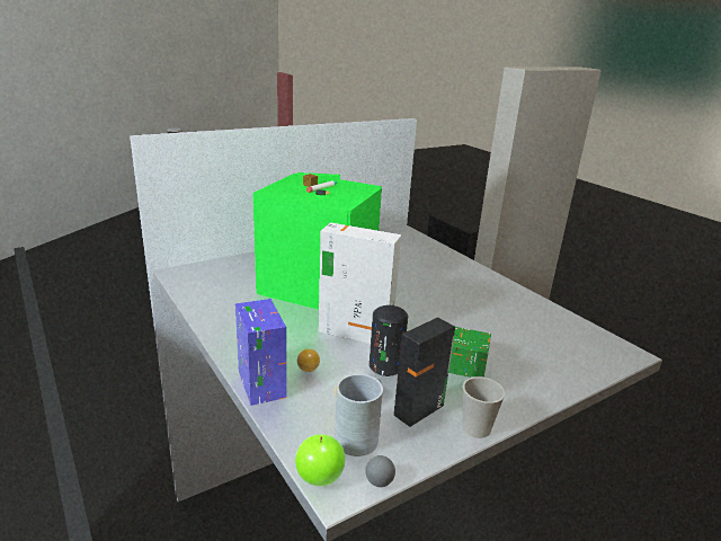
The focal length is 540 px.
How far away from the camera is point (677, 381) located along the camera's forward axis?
2463 mm

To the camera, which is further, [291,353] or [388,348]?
[291,353]

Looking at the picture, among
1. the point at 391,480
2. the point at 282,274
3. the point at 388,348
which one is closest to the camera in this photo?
the point at 391,480

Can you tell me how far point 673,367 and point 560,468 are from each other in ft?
3.325

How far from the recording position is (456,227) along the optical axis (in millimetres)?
2733

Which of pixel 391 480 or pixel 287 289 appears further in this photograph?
pixel 287 289

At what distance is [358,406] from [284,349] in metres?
0.181

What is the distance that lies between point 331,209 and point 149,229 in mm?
505

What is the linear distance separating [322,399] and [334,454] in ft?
0.663

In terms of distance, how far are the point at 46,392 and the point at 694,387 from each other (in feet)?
8.471

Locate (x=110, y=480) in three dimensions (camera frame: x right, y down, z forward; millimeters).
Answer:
(-822, 692, 1784)

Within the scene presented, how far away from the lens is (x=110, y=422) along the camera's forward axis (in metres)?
2.032

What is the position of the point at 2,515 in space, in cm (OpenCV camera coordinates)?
(-108.5, 74.3, 164.3)

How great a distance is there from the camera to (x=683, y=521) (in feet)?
5.768

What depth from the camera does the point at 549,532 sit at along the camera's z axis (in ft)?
5.550

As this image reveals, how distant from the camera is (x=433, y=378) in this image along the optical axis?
896 millimetres

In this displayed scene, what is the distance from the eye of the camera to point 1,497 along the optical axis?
5.581 feet

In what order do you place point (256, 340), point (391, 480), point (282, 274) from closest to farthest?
point (391, 480), point (256, 340), point (282, 274)

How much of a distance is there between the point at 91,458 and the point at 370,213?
137.8 centimetres

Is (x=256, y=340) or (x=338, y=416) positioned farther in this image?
(x=256, y=340)

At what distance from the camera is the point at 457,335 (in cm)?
105.6

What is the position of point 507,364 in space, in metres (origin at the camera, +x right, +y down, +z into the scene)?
(0.294, 0.188, 1.083)

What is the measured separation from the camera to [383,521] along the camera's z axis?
1.697 metres
